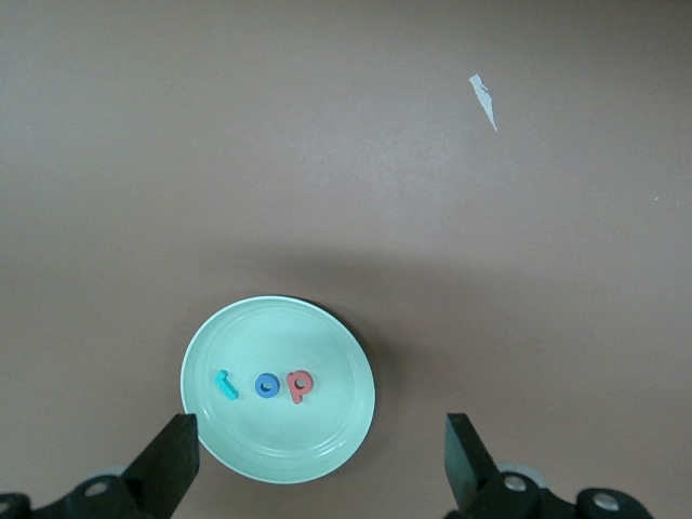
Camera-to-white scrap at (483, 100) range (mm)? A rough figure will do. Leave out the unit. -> 384
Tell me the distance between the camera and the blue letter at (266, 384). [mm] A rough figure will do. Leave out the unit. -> 439
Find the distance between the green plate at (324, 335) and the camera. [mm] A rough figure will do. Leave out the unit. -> 423
